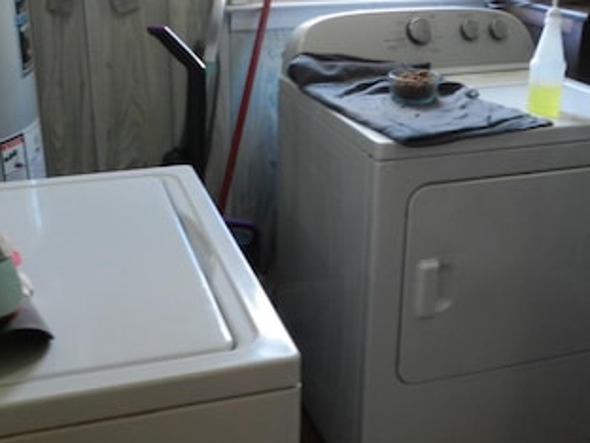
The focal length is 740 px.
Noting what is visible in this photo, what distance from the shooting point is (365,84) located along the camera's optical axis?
1.85 m

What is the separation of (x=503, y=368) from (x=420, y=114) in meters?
0.65

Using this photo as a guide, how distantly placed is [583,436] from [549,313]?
16.9 inches

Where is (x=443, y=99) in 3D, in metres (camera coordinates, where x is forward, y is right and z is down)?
(1.74, 0.35, -0.29)

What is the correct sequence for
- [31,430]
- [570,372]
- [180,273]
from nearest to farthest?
1. [31,430]
2. [180,273]
3. [570,372]

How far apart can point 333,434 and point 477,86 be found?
38.8 inches

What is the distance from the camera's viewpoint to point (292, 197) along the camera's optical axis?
2.03m

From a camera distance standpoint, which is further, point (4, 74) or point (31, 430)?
point (4, 74)

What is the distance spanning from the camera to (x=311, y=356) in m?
2.03

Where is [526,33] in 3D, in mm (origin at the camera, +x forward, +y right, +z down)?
(2179, 680, -554)

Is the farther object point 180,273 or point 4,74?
point 4,74

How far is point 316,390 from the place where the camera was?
6.63 ft

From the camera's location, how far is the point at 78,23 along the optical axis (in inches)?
83.1

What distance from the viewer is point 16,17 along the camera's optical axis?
1.61m

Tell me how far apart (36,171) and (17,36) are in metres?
0.33

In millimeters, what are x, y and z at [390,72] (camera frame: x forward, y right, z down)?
(1913, 246, -384)

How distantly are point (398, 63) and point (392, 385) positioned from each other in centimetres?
86

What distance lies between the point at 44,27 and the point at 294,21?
75 cm

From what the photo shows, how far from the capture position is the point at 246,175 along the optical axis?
8.01ft

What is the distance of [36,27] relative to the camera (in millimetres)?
2075

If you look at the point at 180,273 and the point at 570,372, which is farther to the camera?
the point at 570,372

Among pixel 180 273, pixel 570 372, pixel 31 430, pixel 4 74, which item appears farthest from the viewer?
pixel 570 372

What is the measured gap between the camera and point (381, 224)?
1543mm
